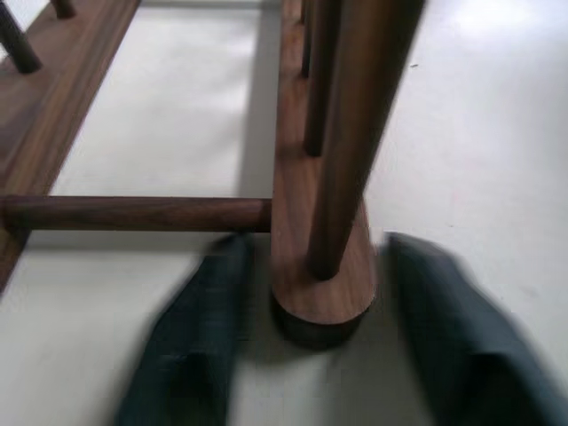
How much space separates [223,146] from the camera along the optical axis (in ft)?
0.418

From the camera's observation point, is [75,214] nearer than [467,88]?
Yes

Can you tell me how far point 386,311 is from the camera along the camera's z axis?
0.091 meters

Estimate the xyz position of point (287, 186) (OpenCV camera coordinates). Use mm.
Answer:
(1, -8, 99)

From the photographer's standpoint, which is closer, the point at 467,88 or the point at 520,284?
the point at 520,284

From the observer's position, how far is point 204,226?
103 millimetres

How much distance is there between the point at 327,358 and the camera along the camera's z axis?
0.085 metres

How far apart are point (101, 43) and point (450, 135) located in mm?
161

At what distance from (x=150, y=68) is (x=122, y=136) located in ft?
0.150

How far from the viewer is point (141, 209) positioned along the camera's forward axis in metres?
0.103

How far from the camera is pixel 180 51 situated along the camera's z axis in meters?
0.166

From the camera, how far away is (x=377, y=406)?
0.080m

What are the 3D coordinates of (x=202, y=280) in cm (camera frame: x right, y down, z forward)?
(-1.9, 1.5, 8.0)

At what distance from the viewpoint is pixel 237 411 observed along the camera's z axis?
0.078m

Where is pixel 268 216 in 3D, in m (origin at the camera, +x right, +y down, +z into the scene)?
(-0.005, 0.000, 0.102)

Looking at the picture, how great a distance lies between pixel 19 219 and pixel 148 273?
0.047 meters

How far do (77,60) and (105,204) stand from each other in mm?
89

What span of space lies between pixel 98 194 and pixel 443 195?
0.375ft

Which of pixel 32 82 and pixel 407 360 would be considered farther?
pixel 32 82

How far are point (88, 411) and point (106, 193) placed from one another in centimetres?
6.3

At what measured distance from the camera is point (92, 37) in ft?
0.530
